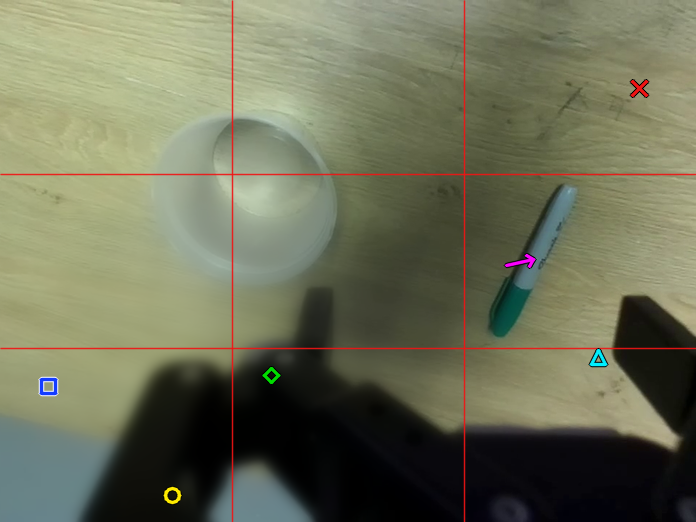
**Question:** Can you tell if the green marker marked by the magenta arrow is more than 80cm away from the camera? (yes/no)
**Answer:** No.

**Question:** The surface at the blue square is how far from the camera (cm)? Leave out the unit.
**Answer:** 52.8

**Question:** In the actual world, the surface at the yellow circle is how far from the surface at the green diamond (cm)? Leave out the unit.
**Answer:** 3.4

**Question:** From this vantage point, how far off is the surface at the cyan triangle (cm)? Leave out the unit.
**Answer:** 47.5

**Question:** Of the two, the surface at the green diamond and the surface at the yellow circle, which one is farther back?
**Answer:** surface at the green diamond

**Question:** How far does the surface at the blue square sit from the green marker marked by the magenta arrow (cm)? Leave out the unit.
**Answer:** 46.8

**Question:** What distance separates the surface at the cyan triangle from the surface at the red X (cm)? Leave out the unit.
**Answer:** 23.7

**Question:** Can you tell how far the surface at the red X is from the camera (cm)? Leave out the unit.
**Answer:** 36.7

